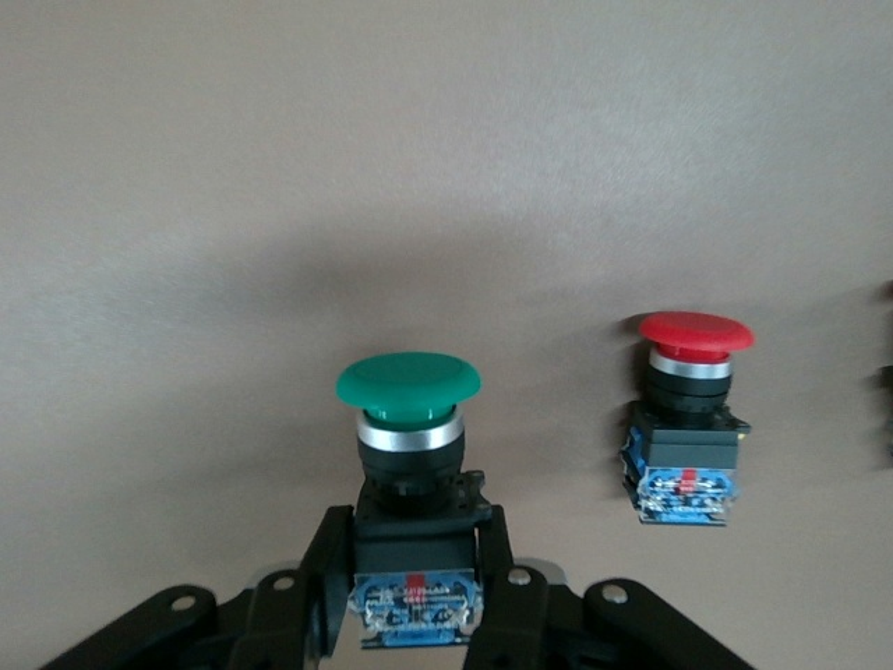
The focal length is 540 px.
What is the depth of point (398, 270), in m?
0.213
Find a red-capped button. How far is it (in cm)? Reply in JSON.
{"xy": [687, 335], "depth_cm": 19.0}
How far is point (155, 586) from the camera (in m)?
0.249
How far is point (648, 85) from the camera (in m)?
0.194
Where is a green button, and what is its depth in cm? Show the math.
Location: (408, 390)
Edges: (336, 390), (476, 390)
Size in pixels = 476 - 336 = 140 px
Actual size ~ 3.7 cm
Distance from the camera = focal length * actual size / size in pixels = 540 * 3.7 / 140 = 14.3 cm
